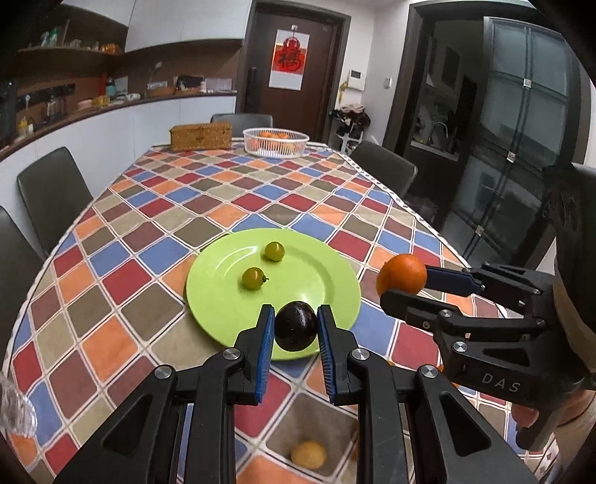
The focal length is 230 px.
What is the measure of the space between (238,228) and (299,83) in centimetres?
225.0

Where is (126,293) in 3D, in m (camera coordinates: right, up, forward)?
(-0.228, -0.054, 0.245)

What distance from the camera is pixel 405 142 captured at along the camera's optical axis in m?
1.676

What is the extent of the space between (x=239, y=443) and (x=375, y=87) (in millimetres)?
2464

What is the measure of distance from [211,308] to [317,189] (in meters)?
0.444

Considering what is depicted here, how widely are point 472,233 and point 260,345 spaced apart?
60.04 inches

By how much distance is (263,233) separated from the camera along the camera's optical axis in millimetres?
361

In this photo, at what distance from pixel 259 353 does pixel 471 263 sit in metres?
1.534

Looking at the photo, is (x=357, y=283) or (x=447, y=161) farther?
(x=447, y=161)

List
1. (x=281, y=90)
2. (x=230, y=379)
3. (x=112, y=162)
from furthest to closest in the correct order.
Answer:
1. (x=281, y=90)
2. (x=112, y=162)
3. (x=230, y=379)

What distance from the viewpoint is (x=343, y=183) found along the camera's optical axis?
0.664 m

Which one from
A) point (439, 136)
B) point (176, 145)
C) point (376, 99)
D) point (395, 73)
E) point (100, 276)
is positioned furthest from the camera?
point (439, 136)

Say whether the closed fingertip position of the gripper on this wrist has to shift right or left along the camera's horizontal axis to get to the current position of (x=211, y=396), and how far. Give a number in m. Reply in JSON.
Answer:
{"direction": "left", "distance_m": 0.026}

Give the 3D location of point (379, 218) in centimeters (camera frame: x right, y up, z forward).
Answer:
(19.6, 8.1, 50.8)

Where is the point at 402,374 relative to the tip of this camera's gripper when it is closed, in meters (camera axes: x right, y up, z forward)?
(0.040, -0.010, -0.060)

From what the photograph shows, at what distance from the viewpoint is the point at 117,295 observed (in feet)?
0.780

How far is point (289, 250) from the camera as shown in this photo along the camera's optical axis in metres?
0.351

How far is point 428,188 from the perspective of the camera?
2134 millimetres

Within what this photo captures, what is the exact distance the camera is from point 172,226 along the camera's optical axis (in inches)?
14.69

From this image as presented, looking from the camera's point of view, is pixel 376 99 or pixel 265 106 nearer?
pixel 376 99

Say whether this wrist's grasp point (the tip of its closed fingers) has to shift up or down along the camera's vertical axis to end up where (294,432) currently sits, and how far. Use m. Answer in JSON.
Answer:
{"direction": "down", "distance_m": 0.127}

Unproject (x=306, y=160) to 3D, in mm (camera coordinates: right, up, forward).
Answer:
(41, 349, 811)

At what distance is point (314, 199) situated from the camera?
529 mm

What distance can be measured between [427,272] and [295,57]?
249.5cm

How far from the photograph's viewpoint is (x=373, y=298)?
0.308 meters

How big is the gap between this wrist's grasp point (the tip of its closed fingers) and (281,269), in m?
0.193

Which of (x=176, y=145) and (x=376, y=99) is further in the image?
(x=376, y=99)
